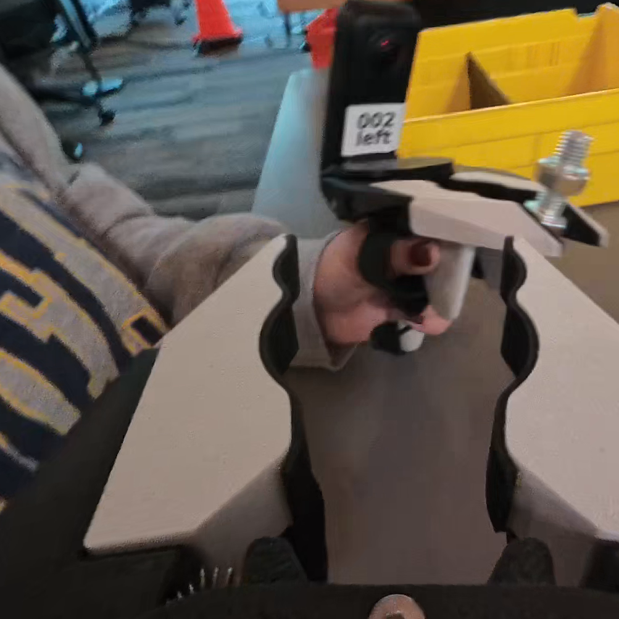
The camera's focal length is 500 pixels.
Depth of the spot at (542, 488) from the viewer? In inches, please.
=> The spot at (542, 488) appears at a camera distance of 2.5 in.
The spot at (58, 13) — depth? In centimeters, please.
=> The spot at (58, 13) lies at roughly 258.2 cm from the camera.
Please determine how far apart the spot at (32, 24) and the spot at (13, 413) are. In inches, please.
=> The segment joining the spot at (32, 24) and the spot at (13, 413) has a length of 113.0 in.
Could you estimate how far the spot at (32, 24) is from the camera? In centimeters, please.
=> The depth of the spot at (32, 24) is 246.7 cm.
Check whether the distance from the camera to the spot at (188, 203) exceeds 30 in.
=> Yes.
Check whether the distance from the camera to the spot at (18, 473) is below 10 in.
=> Yes.
